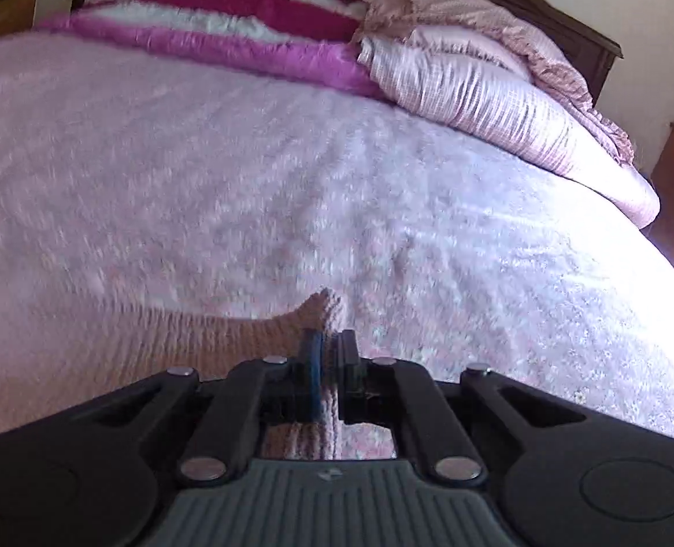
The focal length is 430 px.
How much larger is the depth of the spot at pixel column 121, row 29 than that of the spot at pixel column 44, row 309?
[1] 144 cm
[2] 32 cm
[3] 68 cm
3
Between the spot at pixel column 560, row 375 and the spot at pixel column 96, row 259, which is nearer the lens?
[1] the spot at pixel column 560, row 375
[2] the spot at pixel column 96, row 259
2
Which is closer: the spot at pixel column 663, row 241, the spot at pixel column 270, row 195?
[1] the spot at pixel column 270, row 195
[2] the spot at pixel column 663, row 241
1
